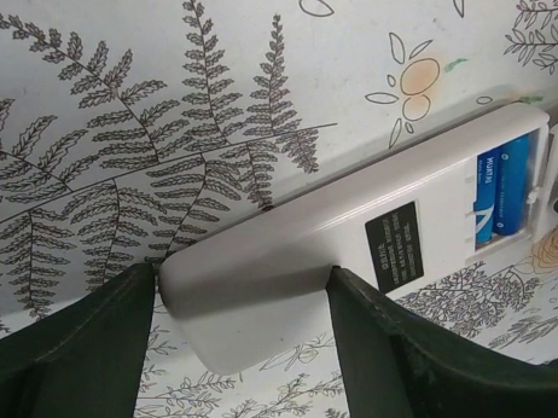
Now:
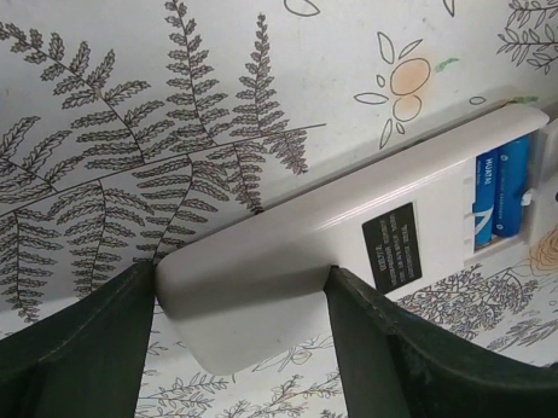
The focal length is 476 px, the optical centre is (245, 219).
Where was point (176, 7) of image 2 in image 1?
[194, 7]
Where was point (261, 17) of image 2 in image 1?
[276, 17]
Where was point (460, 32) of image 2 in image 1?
[469, 32]
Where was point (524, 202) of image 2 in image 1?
[530, 200]
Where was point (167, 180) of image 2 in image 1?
[180, 179]
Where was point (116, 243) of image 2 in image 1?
[129, 242]
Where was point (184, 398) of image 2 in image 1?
[191, 397]
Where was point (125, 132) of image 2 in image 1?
[140, 131]
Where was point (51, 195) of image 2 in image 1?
[65, 194]
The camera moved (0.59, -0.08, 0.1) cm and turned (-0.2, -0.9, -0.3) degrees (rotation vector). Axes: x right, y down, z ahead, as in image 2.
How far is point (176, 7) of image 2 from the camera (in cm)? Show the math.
In image 1: (194, 7)
Lens distortion: small
Without the rotation = (194, 7) rotated by (0.2, 0.9, 0.3) degrees = (203, 5)
Shift in x = 203 - 176 = 27 px
Pixels from centre = 203 - 245 = -42 px
Depth = (focal length * move right - pixels from centre * move ahead) / shift = (476 * 0.59 - (-42) * 0.1) / 27 = (280.84 - (-4.2)) / 27 = 285.04 / 27 = 10.6 cm
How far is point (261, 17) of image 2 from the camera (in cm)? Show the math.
In image 1: (276, 17)
Lens distortion: small
Without the rotation = (276, 17) rotated by (0.2, 0.9, 0.3) degrees = (285, 15)
Shift in x = 285 - 261 = 24 px
Pixels from centre = 285 - 245 = 40 px
Depth = (focal length * move right - pixels from centre * move ahead) / shift = (476 * 0.59 - 40 * 0.1) / 24 = (280.84 - 4) / 24 = 276.84 / 24 = 11.5 cm
